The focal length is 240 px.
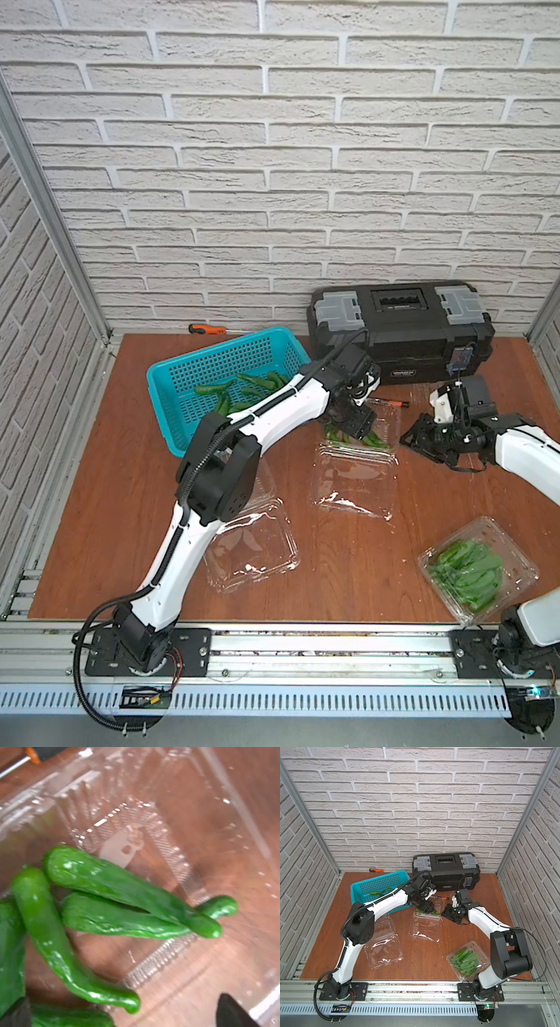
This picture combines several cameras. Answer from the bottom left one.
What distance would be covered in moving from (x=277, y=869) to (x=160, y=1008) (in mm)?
123

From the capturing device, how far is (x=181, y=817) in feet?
0.538

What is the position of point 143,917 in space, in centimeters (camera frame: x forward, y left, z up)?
(14.4, -0.1, -1.6)

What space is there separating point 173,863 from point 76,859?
6.6cm

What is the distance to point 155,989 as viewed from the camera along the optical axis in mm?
169

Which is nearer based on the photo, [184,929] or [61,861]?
[61,861]

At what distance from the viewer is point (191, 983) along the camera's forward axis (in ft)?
0.571

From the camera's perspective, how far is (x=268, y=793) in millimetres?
176

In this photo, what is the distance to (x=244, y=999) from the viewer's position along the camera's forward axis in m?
0.183

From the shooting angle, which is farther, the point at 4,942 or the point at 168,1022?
the point at 168,1022

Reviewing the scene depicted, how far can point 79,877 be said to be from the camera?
13.3 cm

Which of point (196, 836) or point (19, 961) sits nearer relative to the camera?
point (19, 961)

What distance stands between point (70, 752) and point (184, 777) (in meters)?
0.078

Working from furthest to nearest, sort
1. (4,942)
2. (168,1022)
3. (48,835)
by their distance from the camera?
(168,1022) > (48,835) > (4,942)

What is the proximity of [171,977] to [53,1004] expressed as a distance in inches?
3.02

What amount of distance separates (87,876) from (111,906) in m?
0.021

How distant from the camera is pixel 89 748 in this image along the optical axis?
0.149 m

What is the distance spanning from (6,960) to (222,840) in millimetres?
149

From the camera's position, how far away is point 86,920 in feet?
0.452

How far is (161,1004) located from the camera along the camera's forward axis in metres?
0.171

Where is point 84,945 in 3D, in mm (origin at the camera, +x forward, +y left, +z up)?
(157, 35, -34)

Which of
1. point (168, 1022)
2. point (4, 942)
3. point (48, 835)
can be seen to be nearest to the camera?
point (4, 942)

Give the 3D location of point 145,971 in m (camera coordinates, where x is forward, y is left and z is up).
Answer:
(0.167, -0.003, -0.051)
